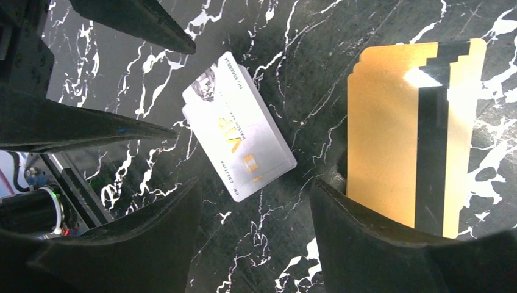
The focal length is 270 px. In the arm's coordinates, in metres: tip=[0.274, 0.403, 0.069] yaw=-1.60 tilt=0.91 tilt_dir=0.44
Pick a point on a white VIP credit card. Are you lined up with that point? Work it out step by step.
White VIP credit card: at (227, 114)
Where the gripper would land if lowered straight down: (278, 174)
Error right in the picture ≈ -0.038 m
Error up in the picture ≈ 0.040 m
Picture right, in the arm's axes = (cos(yaw), sin(yaw)) = (cos(-1.60), sin(-1.60)) = (-0.029, -1.000)
Picture up, in the arm's axes = (-sin(yaw), cos(yaw)) = (1.000, -0.029)
Move = error right × picture right + error up × picture up = -0.038 × (-0.029, -1.000) + 0.040 × (1.000, -0.029) = (0.041, 0.037) m
Target = tip + move = (0.274, 0.403) + (0.041, 0.037) = (0.315, 0.440) m
Distance to move = √(0.041² + 0.037²) = 0.055 m
Lined up (within 0.02 m)? 0.055 ≥ 0.02, so no
